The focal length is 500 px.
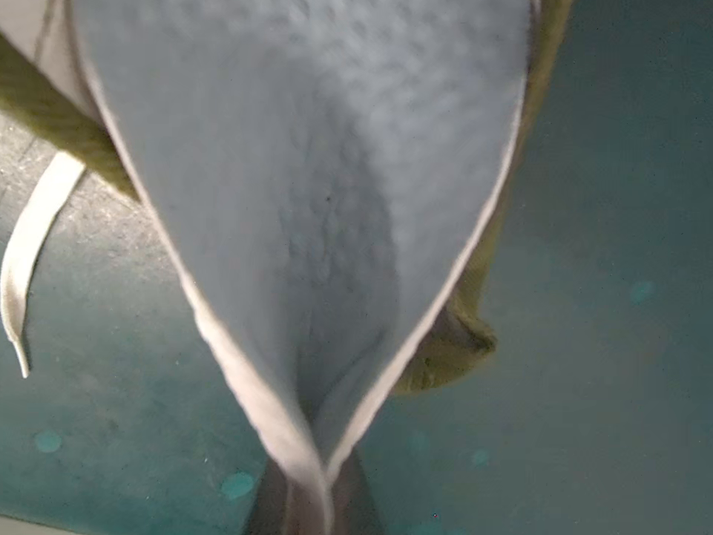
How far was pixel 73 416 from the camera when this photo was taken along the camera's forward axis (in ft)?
0.703

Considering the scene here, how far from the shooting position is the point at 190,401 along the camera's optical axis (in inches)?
8.69

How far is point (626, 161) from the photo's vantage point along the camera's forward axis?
201 millimetres

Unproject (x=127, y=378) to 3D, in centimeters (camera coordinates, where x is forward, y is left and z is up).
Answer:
(20.9, 9.8, -4.3)

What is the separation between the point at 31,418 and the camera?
21.1 cm

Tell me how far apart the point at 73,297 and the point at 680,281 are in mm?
253

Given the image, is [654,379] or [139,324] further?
[654,379]

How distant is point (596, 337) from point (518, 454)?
70mm

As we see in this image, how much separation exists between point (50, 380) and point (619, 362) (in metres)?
0.253

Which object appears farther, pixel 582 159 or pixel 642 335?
pixel 642 335

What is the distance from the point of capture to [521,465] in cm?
27.9

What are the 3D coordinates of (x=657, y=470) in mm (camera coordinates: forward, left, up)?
(300, -155, -96)

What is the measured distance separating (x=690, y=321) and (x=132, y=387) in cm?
24.8

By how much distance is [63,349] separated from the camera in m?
0.196

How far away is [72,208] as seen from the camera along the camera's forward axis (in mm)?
168

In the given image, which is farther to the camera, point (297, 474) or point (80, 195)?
point (80, 195)

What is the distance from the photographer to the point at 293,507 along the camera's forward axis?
0.264 ft
